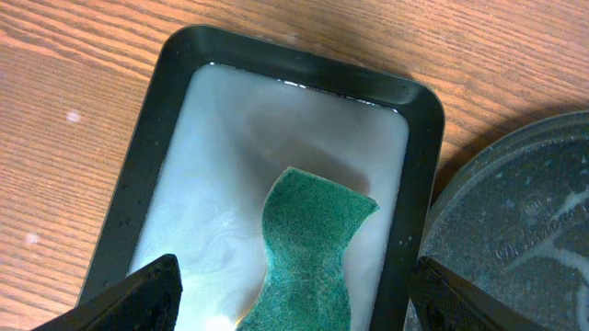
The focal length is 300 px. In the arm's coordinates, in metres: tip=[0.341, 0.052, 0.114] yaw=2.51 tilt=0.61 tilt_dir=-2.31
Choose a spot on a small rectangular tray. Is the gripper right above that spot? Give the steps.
Small rectangular tray: pixel (201, 45)
Going straight down, the gripper lands at: (284, 242)
Offset right in the picture: about -0.059 m
Offset up in the picture: about 0.132 m
Picture right, in the arm's axes = (cos(yaw), sin(yaw)) = (cos(2.51), sin(2.51)) = (-0.807, 0.590)
Picture up, in the arm's axes = (-sin(yaw), cos(yaw)) = (-0.590, -0.807)
Move = offset right * picture right + offset up * picture up = -0.059 * (-0.807, 0.590) + 0.132 * (-0.590, -0.807) = (-0.030, -0.141) m
Target = tip + move = (0.341, 0.052) + (-0.030, -0.141) = (0.311, -0.089) m
Distance to move = sqrt((-0.030)^2 + (-0.141)^2) = 0.144 m
Lined up (within 0.02 m)? 0.144 >= 0.02, so no
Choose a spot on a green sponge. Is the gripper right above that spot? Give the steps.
Green sponge: pixel (316, 211)
Going straight down, the gripper lands at: (284, 242)
Offset right in the picture: about 0.020 m
Offset up in the picture: about 0.018 m
Picture right, in the arm's axes = (cos(yaw), sin(yaw)) = (cos(2.51), sin(2.51)) = (-0.807, 0.590)
Picture up, in the arm's axes = (-sin(yaw), cos(yaw)) = (-0.590, -0.807)
Move = offset right * picture right + offset up * picture up = 0.020 * (-0.807, 0.590) + 0.018 * (-0.590, -0.807) = (-0.027, -0.003) m
Target = tip + move = (0.341, 0.052) + (-0.027, -0.003) = (0.314, 0.049) m
Distance to move = sqrt((-0.027)^2 + (-0.003)^2) = 0.027 m
Lined up (within 0.02 m)? 0.027 >= 0.02, so no
